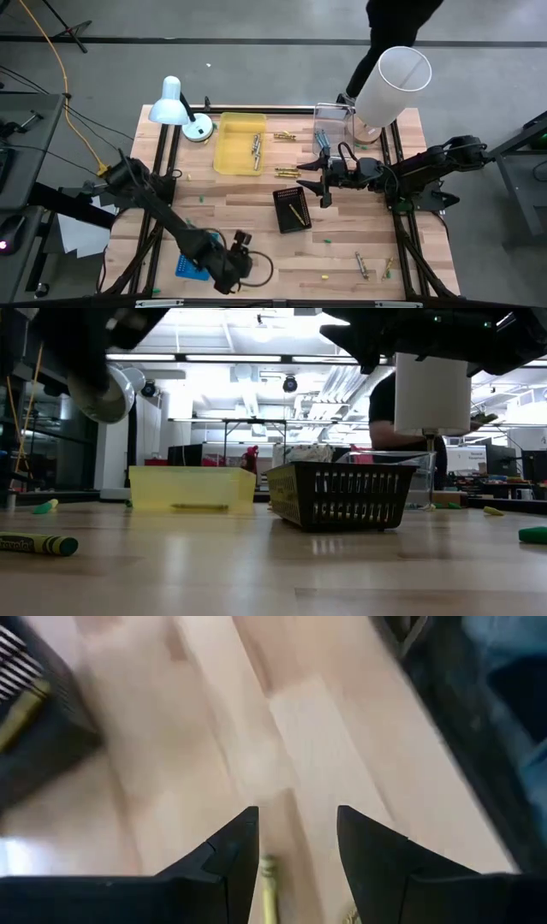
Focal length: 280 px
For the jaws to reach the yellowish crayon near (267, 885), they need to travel 2 cm to the left, 7 cm down and 5 cm forward.
